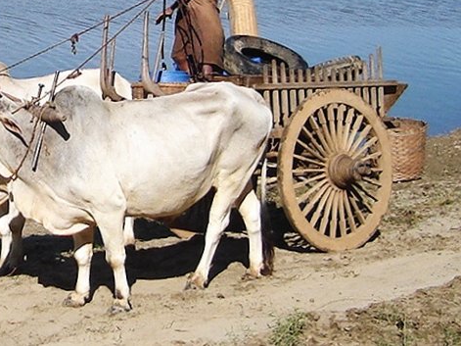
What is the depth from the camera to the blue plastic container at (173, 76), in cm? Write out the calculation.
Edges: (159, 78), (191, 78)
Actual span parallel to the image plane ≈ 26.9 cm
Apparent span = 191 − 159 = 32 px
Focal length ≈ 1130 px
Distance from the camera = focal length × actual span ÷ apparent span = 1130 × 26.9 ÷ 32 = 949.9 cm
